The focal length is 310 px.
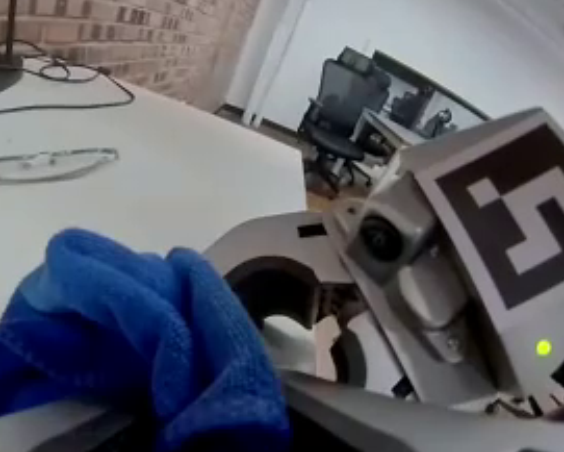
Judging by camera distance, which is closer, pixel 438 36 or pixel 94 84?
pixel 94 84

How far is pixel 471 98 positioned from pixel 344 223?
13.886 ft

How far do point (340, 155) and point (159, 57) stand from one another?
171.6 centimetres

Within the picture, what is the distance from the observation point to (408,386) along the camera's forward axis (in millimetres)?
110

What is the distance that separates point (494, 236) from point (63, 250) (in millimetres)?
149

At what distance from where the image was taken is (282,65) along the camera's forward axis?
323.4cm

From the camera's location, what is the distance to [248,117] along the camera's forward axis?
347.7cm

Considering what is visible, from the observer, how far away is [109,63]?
79.4cm

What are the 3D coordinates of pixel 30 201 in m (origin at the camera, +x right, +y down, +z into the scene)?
(-0.185, -0.018, 0.185)

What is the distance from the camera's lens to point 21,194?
185mm

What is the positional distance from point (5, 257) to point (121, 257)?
119 millimetres

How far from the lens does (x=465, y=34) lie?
9.992 ft

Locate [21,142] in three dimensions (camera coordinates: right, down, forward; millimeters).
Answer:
(-249, -83, 232)

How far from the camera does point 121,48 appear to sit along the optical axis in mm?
830

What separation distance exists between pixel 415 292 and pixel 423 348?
2.1 centimetres

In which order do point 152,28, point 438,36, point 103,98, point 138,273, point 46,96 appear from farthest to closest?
point 438,36 → point 152,28 → point 103,98 → point 46,96 → point 138,273

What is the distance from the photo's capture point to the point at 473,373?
0.10 m

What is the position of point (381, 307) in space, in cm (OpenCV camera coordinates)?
(3.9, 3.1, 12.2)

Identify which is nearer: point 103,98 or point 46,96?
point 46,96

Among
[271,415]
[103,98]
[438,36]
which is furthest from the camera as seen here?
[438,36]

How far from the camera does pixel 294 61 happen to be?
3218 millimetres

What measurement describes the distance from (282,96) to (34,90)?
10.992 feet

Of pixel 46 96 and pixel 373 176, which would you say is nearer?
pixel 46 96
